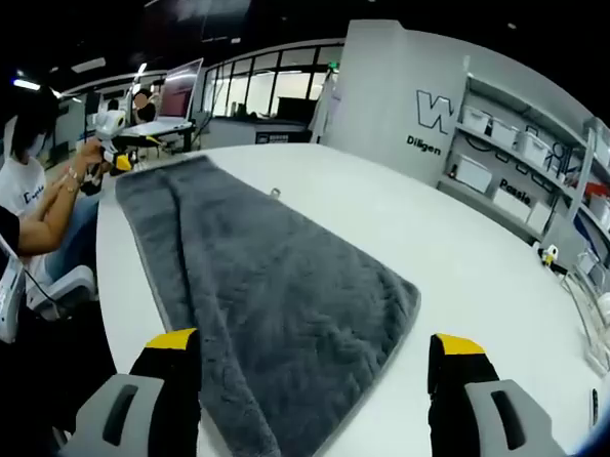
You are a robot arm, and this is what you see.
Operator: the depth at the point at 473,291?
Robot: The camera is 290 mm from the point at 473,291.
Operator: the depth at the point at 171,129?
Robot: The camera is 576 mm from the point at 171,129.
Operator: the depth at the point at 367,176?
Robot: The camera is 799 mm from the point at 367,176.
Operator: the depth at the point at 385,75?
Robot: The camera is 2147 mm from the point at 385,75.
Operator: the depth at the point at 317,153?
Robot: The camera is 1042 mm from the point at 317,153.
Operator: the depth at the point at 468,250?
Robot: The camera is 423 mm from the point at 468,250.
